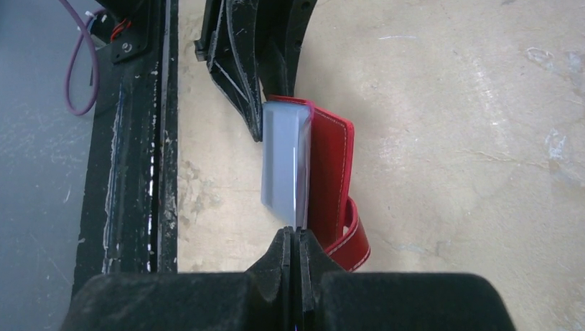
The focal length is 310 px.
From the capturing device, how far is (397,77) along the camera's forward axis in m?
0.29

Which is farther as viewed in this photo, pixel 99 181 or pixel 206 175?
pixel 99 181

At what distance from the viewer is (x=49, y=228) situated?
417 mm

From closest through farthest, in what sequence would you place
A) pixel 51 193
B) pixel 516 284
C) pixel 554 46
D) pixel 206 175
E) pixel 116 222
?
pixel 516 284 < pixel 554 46 < pixel 206 175 < pixel 116 222 < pixel 51 193

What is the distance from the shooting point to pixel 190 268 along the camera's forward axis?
1.060ft

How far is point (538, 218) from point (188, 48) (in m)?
0.43

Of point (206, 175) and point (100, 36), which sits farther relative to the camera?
point (100, 36)

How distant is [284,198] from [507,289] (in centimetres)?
17.6

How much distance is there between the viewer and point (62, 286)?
14.85 inches

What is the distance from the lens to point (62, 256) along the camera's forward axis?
392 millimetres

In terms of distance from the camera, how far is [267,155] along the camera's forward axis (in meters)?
0.27

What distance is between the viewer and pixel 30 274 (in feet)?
1.33

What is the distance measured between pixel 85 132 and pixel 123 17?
184mm

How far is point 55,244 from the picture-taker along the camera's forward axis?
0.40 metres

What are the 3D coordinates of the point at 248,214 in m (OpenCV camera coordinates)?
(-0.044, 0.049, 0.314)

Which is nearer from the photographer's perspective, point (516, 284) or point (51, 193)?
point (516, 284)

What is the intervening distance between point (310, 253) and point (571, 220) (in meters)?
0.22

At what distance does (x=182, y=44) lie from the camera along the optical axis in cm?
43.4

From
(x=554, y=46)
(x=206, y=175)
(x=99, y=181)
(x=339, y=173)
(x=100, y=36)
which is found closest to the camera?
(x=339, y=173)

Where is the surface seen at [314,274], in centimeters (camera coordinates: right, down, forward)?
(0.6, 3.0, 8.6)

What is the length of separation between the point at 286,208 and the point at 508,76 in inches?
8.52

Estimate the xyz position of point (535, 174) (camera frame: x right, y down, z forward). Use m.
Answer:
(0.183, 0.007, 0.227)

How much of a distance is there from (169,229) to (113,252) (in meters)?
0.08
